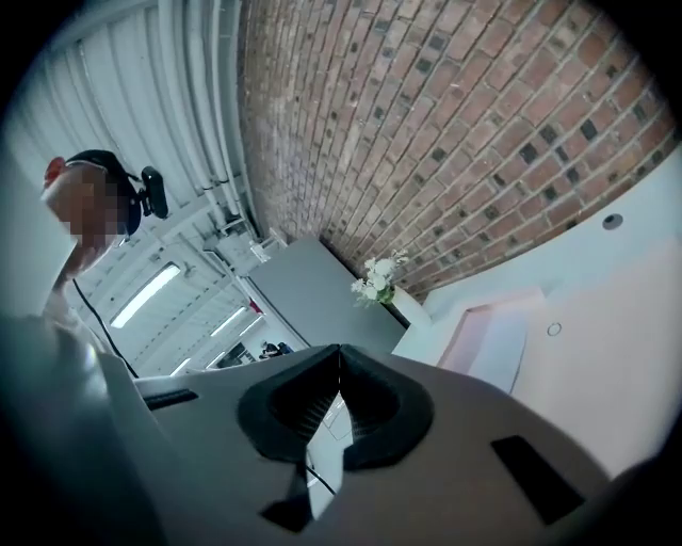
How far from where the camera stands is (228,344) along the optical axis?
342.6cm

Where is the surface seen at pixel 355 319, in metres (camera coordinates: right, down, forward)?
(0.082, 0.299, 0.921)

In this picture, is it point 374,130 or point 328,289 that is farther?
point 328,289

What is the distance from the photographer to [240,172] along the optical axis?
1497 mm

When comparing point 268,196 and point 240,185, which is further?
point 240,185

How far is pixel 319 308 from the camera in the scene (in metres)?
0.884

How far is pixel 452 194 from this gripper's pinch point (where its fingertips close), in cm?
55.0

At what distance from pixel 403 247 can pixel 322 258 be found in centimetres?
50.9

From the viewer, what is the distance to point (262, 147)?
3.008 ft

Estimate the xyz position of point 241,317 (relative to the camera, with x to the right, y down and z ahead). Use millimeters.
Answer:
(-2639, 1285, 3765)

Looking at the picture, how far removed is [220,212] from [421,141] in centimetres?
186.1

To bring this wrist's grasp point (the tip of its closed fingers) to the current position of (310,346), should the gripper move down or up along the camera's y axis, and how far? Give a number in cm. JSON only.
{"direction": "down", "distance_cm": 35.6}

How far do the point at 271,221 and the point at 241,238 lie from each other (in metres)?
0.804

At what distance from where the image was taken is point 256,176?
49.64 inches

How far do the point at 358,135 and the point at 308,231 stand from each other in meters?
0.837

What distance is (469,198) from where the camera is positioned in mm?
389

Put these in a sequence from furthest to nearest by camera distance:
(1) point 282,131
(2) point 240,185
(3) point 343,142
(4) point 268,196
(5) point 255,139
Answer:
1. (2) point 240,185
2. (4) point 268,196
3. (5) point 255,139
4. (1) point 282,131
5. (3) point 343,142

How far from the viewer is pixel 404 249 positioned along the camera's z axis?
2.302 ft

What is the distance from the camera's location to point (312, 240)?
1.044m

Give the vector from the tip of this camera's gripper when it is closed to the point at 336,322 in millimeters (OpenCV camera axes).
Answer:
(-23, 251, 775)

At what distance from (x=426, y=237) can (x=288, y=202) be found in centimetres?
102.2

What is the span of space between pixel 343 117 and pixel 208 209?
176.4 centimetres

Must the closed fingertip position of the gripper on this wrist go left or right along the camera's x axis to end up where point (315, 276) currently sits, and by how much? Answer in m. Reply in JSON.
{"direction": "left", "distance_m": 0.145}

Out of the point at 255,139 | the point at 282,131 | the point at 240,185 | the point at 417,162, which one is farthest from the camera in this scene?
the point at 240,185

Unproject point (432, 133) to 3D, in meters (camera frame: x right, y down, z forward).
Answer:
(0.258, -0.383, 0.343)

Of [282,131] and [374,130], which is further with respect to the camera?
[282,131]

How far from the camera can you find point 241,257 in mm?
2469
